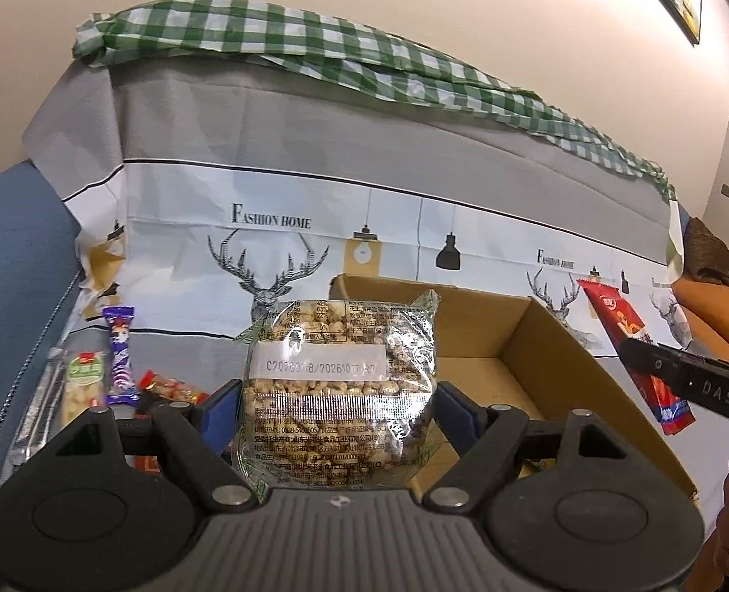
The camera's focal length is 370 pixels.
How far does the camera sit from the point at (x=302, y=203) in millimetres?
roughly 561 mm
Is the point at (x=566, y=242) further away from the camera than the point at (x=543, y=495)? Answer yes or no.
yes
What is the distance between the camera and the point at (x=368, y=313) in millimetres?
roughly 150 mm
